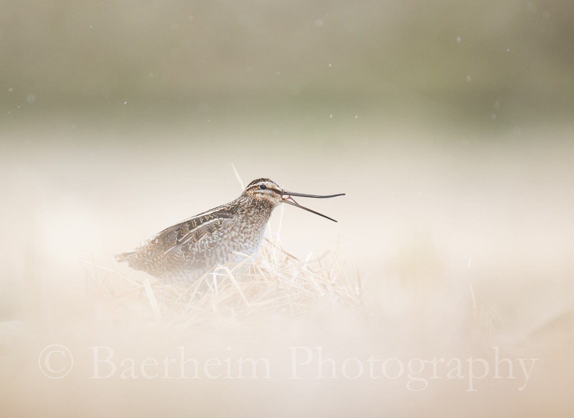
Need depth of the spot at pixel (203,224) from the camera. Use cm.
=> 80.4
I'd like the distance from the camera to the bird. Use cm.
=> 79.5
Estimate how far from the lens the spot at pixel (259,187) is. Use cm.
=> 81.2
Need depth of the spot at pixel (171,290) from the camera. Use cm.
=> 81.2
